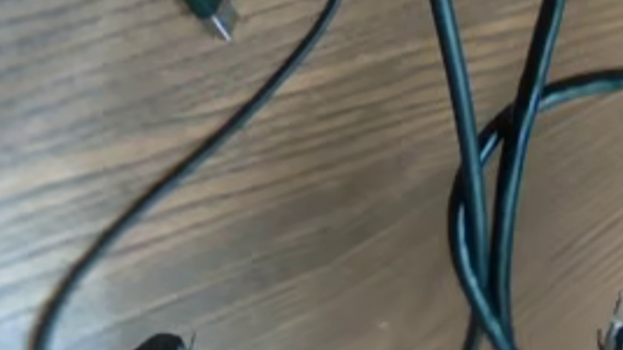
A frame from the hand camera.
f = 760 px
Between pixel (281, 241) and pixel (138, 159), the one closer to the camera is pixel (138, 159).
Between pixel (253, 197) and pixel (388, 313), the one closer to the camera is pixel (253, 197).
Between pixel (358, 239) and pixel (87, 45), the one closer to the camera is pixel (87, 45).
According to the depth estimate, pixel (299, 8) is 298mm from the camera.
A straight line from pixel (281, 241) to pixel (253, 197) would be 27mm long.
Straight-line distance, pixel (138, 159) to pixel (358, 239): 120mm.
